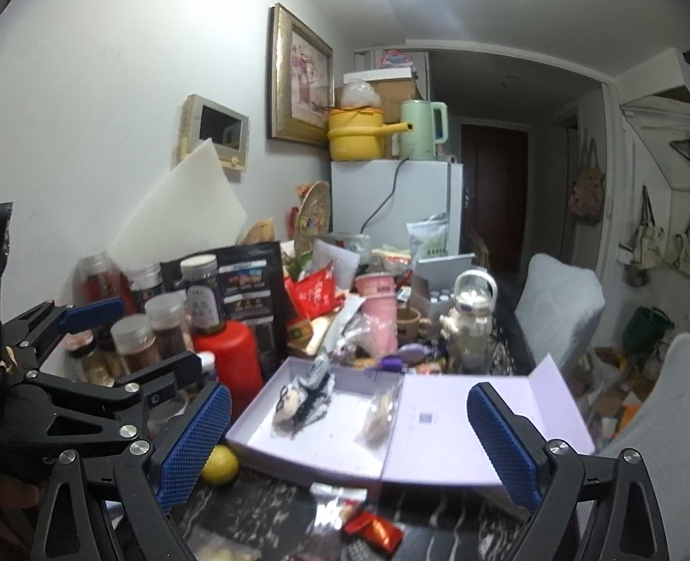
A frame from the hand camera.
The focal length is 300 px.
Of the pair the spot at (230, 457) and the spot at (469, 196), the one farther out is the spot at (469, 196).
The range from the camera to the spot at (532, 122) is 108.9 in.
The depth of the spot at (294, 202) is 41.7 in.
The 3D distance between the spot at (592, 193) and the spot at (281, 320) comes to 86.8 in.
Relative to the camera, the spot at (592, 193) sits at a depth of 58.9 in.
